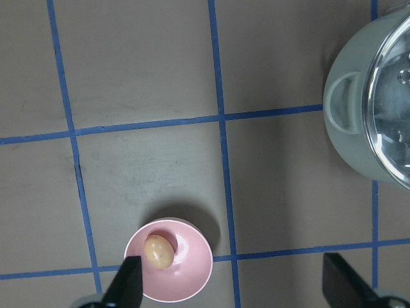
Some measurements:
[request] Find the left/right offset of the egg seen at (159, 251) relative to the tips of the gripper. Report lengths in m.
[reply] Roughly 0.087 m left.
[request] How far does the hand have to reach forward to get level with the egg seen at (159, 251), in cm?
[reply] It's 29.3 cm.
